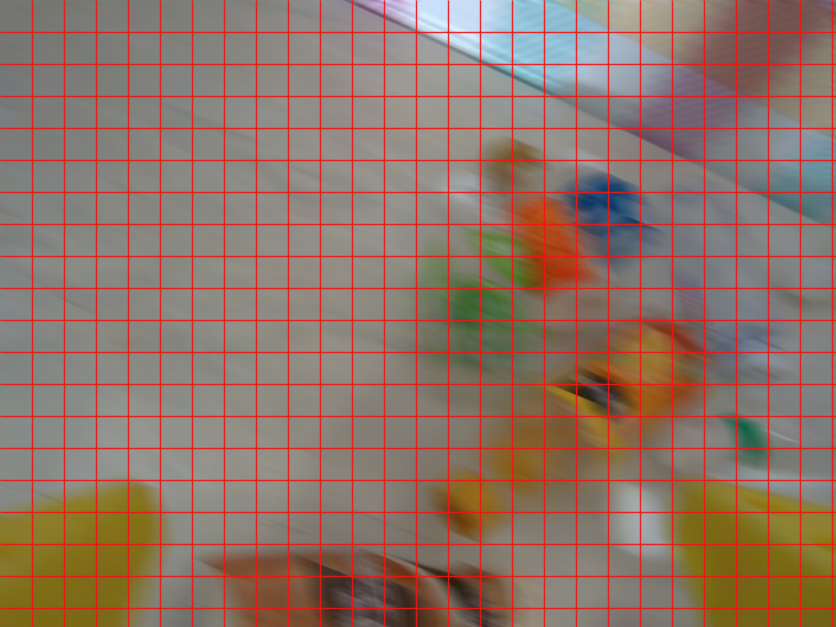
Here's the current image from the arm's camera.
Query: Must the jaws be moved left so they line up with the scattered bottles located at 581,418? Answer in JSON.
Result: {"value": false}
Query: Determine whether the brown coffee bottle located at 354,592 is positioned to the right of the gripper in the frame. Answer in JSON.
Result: {"value": false}
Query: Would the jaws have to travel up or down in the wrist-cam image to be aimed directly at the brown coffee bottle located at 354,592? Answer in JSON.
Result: {"value": "down"}
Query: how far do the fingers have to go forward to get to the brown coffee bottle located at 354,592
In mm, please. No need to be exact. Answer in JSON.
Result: {"value_mm": 68}
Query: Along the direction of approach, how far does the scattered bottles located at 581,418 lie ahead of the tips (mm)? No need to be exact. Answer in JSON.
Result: {"value_mm": 155}
